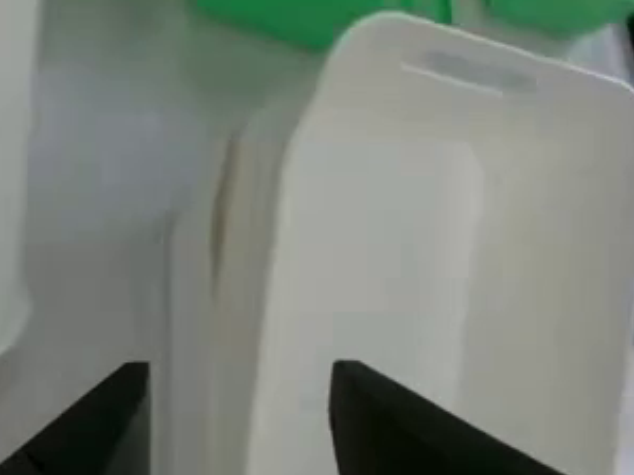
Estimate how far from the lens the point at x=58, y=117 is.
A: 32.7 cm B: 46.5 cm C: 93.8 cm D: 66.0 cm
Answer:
A
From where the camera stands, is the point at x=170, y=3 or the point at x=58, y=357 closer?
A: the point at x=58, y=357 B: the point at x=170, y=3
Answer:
A
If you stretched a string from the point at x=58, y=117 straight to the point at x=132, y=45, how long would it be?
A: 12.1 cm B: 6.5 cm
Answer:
B
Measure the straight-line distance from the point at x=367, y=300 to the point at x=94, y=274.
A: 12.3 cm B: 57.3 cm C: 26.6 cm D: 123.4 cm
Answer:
A
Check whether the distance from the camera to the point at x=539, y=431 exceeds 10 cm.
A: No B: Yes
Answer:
B
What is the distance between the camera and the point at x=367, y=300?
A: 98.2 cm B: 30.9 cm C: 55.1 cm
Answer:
B
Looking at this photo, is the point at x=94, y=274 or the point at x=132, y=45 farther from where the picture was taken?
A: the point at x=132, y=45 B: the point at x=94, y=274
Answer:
A
